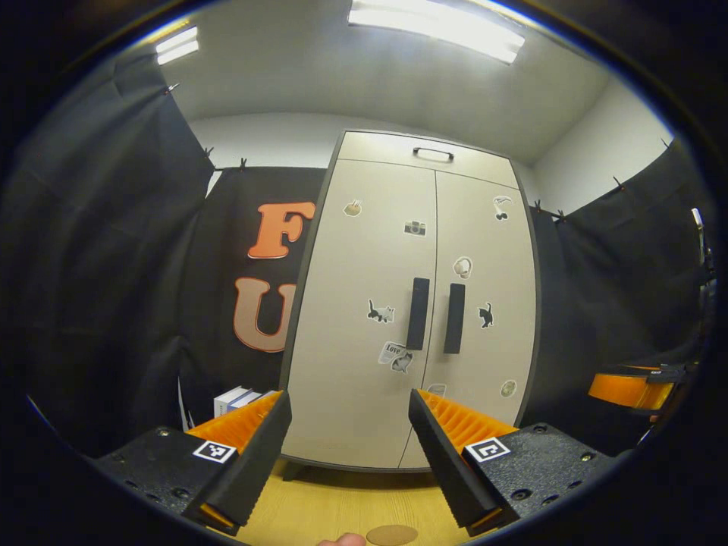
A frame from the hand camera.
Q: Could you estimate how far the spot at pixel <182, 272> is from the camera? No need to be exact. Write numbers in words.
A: Seventy-nine centimetres.
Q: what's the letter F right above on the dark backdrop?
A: The F is right above a letter U.
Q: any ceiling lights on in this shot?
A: yes, they're lit
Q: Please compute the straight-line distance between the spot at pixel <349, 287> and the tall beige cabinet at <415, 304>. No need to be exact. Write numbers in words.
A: Thirteen centimetres.
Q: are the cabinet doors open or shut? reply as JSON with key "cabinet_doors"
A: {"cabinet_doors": "shut"}
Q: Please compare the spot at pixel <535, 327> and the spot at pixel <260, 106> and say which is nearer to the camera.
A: The spot at pixel <535, 327>.
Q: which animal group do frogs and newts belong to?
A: Frogs and newts are amphibians.
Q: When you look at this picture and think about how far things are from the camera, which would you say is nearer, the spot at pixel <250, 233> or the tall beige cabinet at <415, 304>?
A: The tall beige cabinet at <415, 304>.
